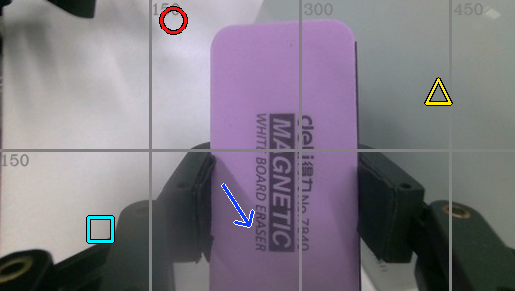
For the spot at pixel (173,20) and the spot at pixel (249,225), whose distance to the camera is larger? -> the spot at pixel (173,20)
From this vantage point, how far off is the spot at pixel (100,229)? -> 16.9 centimeters
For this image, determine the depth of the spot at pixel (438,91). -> 11.3 centimeters
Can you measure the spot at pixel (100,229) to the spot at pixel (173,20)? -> 21.5 centimeters
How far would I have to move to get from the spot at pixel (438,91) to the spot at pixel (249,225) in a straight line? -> 9.9 centimeters
